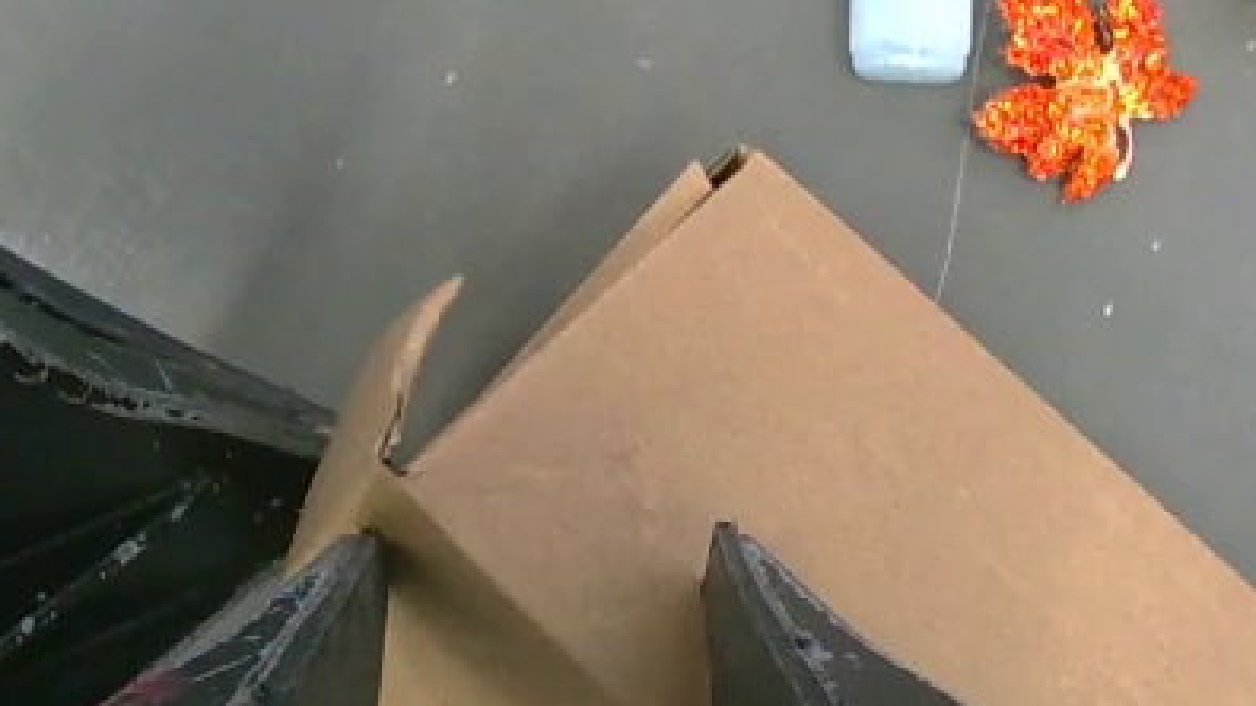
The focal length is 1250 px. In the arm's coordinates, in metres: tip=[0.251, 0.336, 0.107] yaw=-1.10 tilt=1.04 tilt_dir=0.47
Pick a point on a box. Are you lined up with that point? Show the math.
Box: at (745, 367)
Going straight down, the gripper lands at: (547, 561)
Error right in the image: about 0.027 m
Error up in the image: about 0.027 m
Image right, in the arm's axes = (cos(yaw), sin(yaw)) = (cos(-1.10), sin(-1.10)) = (0.454, -0.891)
Image up, in the arm's axes = (-sin(yaw), cos(yaw)) = (0.891, 0.454)
Move = error right * image right + error up * image up = 0.027 * (0.454, -0.891) + 0.027 * (0.891, 0.454) = (0.036, -0.012) m
Target = tip + move = (0.251, 0.336) + (0.036, -0.012) = (0.287, 0.324) m
Distance to move = sqrt(0.036^2 + (-0.012)^2) = 0.038 m
Lined up (within 0.02 m)? 0.038 >= 0.02, so no
